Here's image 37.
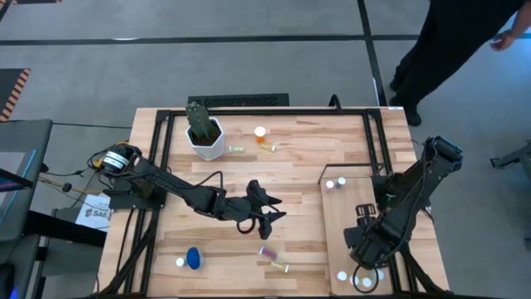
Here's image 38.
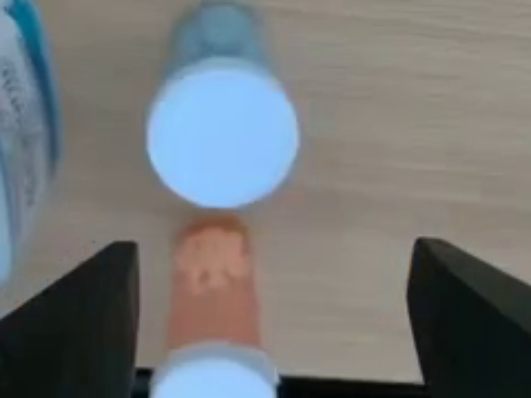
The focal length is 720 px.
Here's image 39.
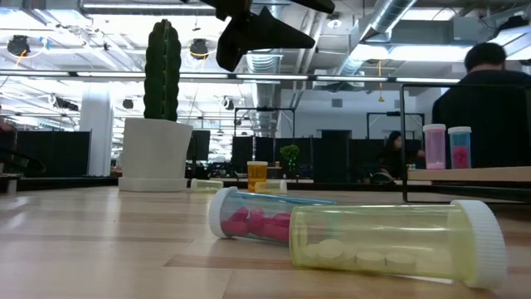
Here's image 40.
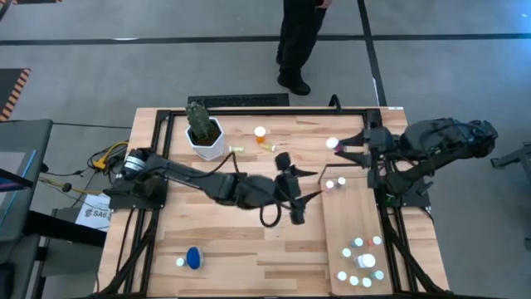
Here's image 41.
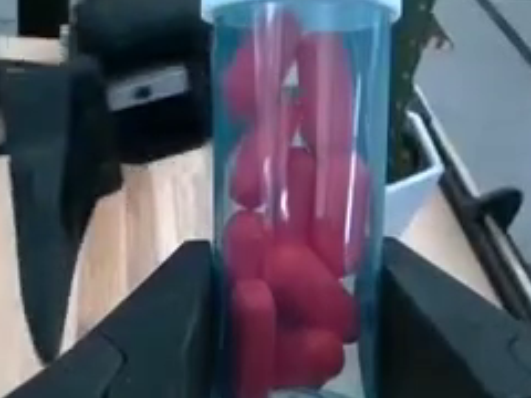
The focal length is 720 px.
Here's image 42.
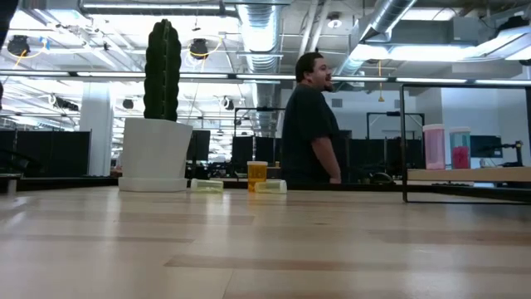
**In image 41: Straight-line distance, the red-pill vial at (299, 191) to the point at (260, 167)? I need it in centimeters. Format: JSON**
{"value_cm": 0.6}

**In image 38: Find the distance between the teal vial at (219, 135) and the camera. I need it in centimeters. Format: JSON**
{"value_cm": 12.7}

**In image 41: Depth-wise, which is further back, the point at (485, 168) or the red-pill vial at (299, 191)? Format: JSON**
{"value": "point at (485, 168)"}

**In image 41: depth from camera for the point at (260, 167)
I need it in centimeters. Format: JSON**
{"value_cm": 9.5}

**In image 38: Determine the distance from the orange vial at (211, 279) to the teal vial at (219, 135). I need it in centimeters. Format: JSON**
{"value_cm": 7.0}

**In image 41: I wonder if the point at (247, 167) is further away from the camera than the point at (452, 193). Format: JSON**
{"value": false}

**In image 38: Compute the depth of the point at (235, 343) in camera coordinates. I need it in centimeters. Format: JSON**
{"value_cm": 15.8}

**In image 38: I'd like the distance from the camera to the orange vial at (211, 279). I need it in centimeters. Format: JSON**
{"value_cm": 18.9}

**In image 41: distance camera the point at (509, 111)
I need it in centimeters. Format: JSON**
{"value_cm": 288.5}

